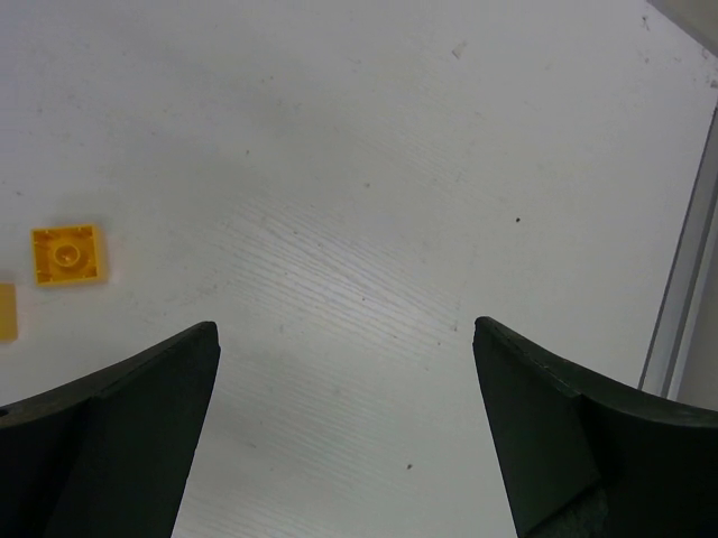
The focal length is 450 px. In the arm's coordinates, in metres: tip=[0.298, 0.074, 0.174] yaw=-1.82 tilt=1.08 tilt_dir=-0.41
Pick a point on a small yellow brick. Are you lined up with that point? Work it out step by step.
Small yellow brick: at (8, 305)
Going straight down, the gripper lands at: (289, 341)
Error right in the picture ≈ -0.158 m
Error up in the picture ≈ 0.018 m
Picture right, in the arm's axes = (cos(yaw), sin(yaw)) = (cos(-1.82), sin(-1.82)) = (-0.247, -0.969)
Picture up, in the arm's axes = (-sin(yaw), cos(yaw)) = (0.969, -0.247)
Move = error right × picture right + error up × picture up = -0.158 × (-0.247, -0.969) + 0.018 × (0.969, -0.247) = (0.056, 0.149) m
Goal = tip + move = (0.298, 0.074) + (0.056, 0.149) = (0.354, 0.223) m
Length of the move = √(0.056² + 0.149²) = 0.159 m
Lined up (within 0.02 m)? 0.159 ≥ 0.02, so no
